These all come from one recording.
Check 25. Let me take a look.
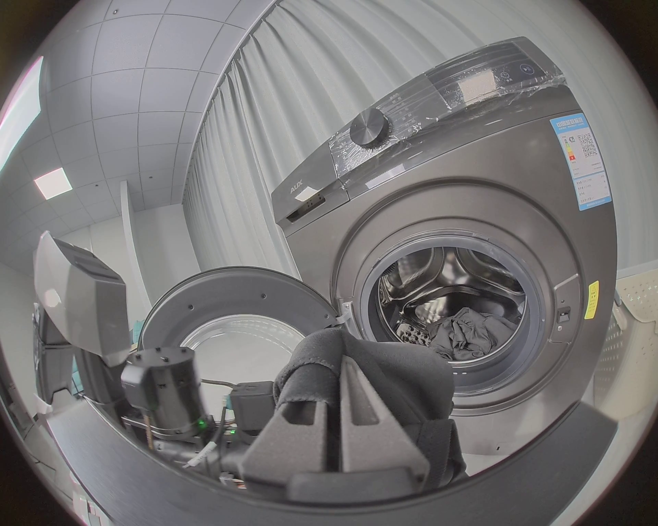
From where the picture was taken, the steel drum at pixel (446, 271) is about 46.7 cm away.
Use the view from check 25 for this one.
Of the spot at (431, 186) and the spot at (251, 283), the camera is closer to the spot at (431, 186).
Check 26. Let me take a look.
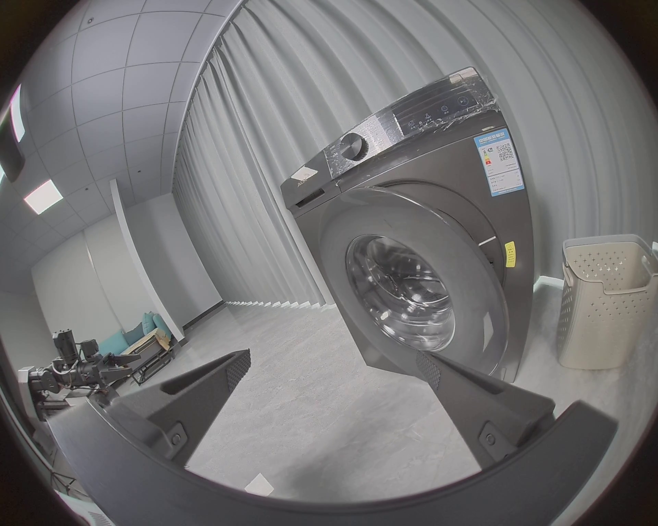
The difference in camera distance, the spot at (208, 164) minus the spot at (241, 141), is 41.9 cm.
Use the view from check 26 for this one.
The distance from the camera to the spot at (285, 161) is 109.9 cm.
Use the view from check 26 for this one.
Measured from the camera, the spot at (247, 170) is 132.1 cm away.
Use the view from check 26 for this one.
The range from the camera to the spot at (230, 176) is 148.8 cm.
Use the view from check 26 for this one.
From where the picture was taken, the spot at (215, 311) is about 336.0 cm away.
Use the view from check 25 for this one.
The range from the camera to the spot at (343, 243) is 32.5 cm.
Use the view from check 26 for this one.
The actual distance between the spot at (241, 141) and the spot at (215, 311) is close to 342.8 cm.
